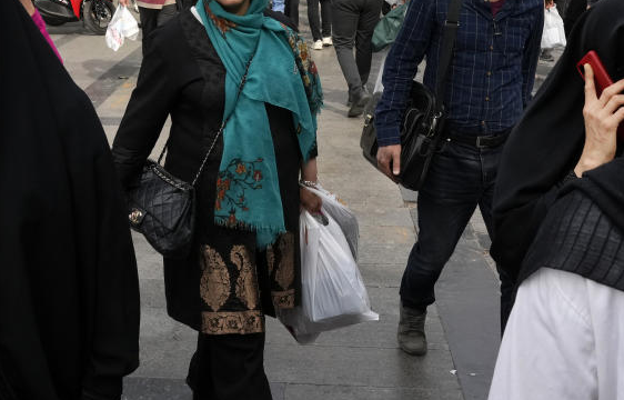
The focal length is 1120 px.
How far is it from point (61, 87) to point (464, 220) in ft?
7.44

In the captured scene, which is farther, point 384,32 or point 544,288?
point 384,32

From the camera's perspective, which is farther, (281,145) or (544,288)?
(281,145)

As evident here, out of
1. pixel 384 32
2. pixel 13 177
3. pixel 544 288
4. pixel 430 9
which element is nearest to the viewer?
pixel 544 288

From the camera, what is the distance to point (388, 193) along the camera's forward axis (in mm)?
7409

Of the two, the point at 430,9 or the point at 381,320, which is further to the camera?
the point at 381,320

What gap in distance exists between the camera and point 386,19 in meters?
7.05

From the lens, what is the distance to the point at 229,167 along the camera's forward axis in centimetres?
351

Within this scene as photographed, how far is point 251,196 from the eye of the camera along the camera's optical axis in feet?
11.5

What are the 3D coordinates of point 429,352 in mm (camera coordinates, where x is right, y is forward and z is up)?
(504, 4816, -655)

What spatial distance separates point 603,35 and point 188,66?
1.57 metres

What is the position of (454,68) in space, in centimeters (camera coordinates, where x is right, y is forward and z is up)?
(55, 428, 51)

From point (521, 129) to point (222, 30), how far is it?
1478 mm

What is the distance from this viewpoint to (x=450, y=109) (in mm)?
4304

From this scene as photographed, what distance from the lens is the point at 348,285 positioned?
12.4 feet

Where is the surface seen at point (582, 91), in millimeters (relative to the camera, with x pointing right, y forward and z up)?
(543, 2221, 217)

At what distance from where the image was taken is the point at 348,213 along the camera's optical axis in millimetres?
3953

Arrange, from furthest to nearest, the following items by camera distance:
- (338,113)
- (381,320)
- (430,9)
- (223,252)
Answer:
(338,113), (381,320), (430,9), (223,252)

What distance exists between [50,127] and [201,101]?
3.46 ft

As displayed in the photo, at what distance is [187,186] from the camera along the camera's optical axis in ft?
11.5

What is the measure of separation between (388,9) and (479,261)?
836 centimetres

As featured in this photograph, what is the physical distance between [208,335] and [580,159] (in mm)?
1796

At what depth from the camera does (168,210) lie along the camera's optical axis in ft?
11.3
